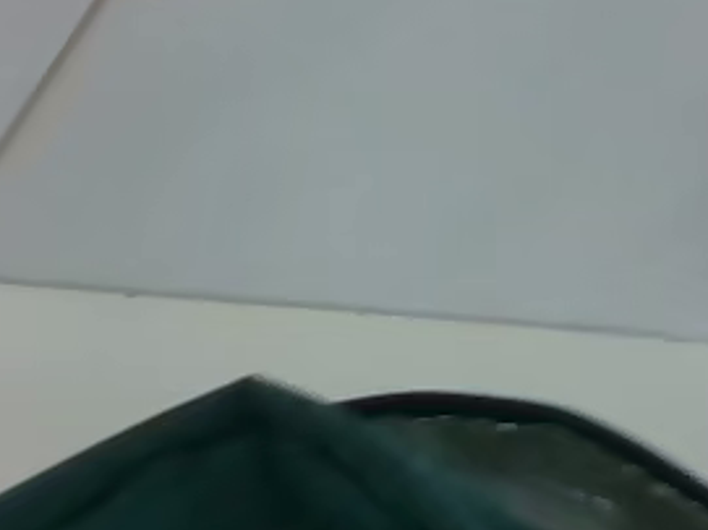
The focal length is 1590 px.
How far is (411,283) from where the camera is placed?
0.68m

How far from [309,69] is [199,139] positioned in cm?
4.3

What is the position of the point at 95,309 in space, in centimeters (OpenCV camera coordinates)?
(-9.1, 1.6, 55.7)

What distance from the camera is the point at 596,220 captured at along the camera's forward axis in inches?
28.28

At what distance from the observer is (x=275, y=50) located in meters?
0.51

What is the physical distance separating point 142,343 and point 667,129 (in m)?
0.26

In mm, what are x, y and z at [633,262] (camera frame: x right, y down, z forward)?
(135, -1, 774)

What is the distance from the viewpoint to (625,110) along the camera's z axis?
0.65 metres

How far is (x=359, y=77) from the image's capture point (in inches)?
21.37

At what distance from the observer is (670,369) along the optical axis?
0.85 meters

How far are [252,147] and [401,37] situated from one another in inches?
2.42

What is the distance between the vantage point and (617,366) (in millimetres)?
810

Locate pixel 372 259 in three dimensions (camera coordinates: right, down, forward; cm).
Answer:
(0.7, -0.2, 64.4)

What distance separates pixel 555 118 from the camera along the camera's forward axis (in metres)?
0.63

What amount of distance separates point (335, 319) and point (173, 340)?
0.10 metres

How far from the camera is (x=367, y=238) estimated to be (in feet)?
2.06
